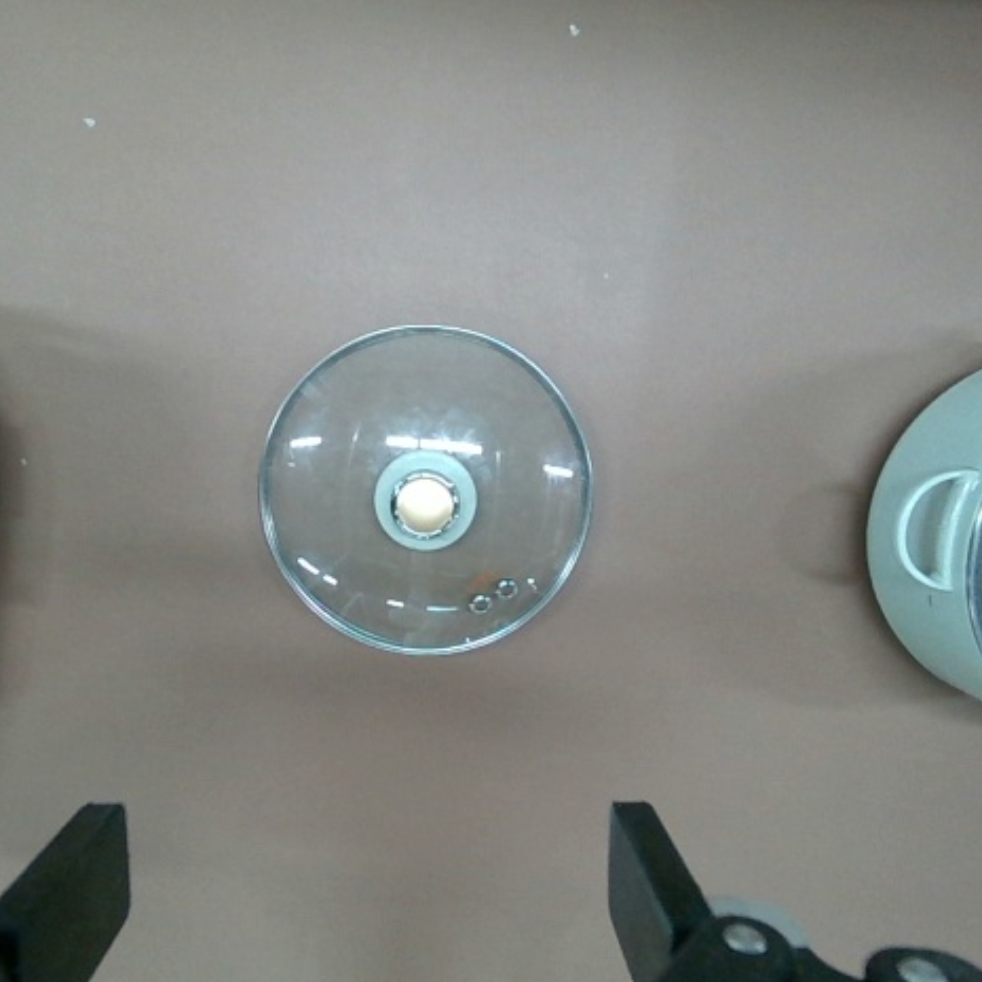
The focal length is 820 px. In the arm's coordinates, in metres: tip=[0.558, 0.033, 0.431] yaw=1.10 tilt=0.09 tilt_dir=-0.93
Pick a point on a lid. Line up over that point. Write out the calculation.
Lid: pixel (427, 476)
Going straight down, the gripper lands at: (430, 503)
Gap right in the image: about -0.002 m
Gap up in the image: about 0.017 m
Image right, in the arm's axes = (cos(yaw), sin(yaw)) = (cos(1.10), sin(1.10)) = (0.454, 0.891)
Image up, in the arm's axes = (-sin(yaw), cos(yaw)) = (-0.891, 0.454)
Move = gap right * image right + gap up * image up = -0.002 * (0.454, 0.891) + 0.017 * (-0.891, 0.454) = (-0.016, 0.006) m
Goal = tip + move = (0.558, 0.033) + (-0.016, 0.006) = (0.542, 0.039) m
Length of the move = sqrt((-0.016)^2 + 0.006^2) = 0.017 m
Lined up to begin with (within 0.02 m)? 0.017 < 0.02, so yes
